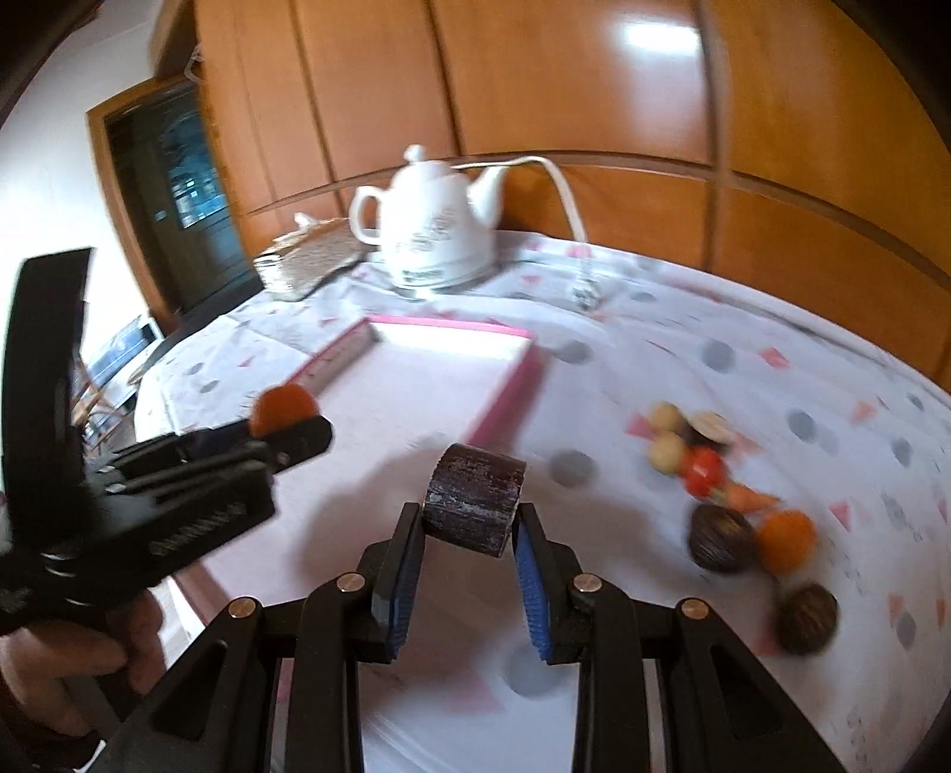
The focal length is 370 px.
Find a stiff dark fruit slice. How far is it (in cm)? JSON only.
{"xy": [476, 499], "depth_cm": 11.1}
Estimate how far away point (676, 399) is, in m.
0.247
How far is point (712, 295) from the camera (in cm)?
34.0
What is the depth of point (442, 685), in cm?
13.6
